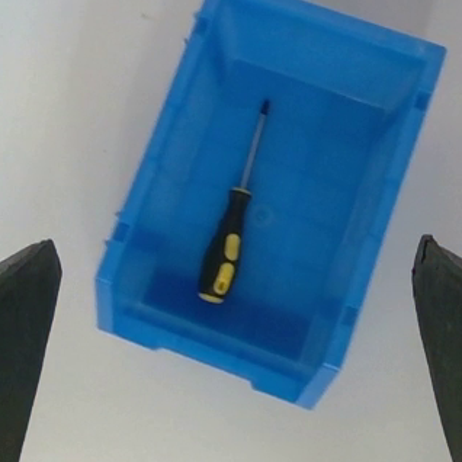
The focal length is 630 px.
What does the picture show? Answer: A black and yellow screwdriver lies in a blue plastic bin on a pale surface, with dark gripper fingers at the left and right edges.
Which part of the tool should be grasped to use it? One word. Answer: Handle
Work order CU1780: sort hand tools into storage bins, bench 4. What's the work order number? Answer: CU1780
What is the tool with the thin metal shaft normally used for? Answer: Turning screws
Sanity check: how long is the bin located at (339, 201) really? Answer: 24.1 centimetres
